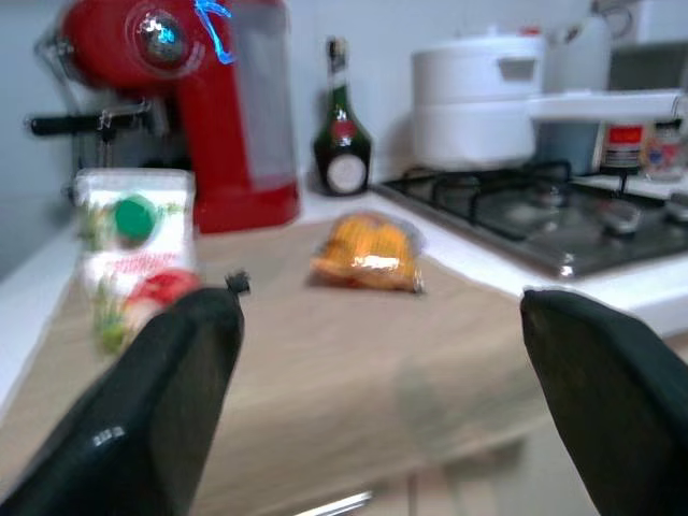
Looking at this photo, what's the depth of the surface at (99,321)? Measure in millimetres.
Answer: Approximately 295 mm.
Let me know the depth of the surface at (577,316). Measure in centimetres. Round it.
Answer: It's 8 cm away.
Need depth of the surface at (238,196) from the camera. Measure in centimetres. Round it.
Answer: Somewhere near 56 cm.
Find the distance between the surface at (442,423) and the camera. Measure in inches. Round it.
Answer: It's roughly 11 in from the lens.
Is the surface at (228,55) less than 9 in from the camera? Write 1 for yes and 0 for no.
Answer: 0
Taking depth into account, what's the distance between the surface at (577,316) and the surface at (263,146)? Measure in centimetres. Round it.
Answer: I'd say 52 cm.
